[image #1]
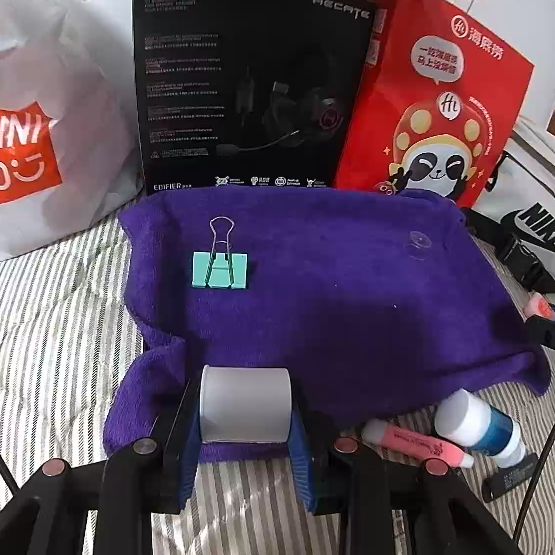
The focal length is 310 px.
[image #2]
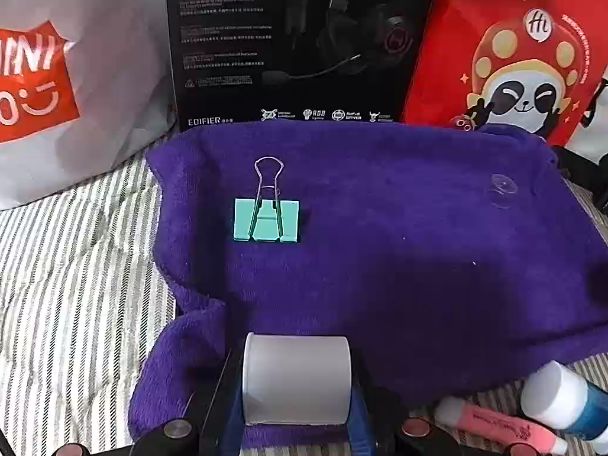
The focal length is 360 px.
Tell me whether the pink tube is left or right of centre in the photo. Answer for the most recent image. right
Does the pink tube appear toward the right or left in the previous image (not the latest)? right
